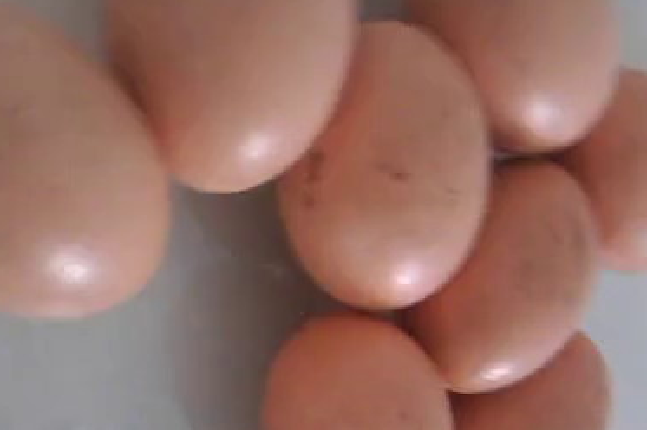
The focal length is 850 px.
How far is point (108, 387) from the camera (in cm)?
18.7
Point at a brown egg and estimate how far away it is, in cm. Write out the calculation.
Position in the image: (384, 203)
Edges: (333, 294), (456, 63)
Span in pixels = sqrt((456 - 333)**2 + (294 - 63)**2) = 262 px
Actual span ~ 5.2 cm
Distance from the camera = focal length * actual span / span in pixels = 850 * 5.2 / 262 = 16.9 cm
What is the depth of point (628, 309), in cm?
28.9
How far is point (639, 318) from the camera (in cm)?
29.3
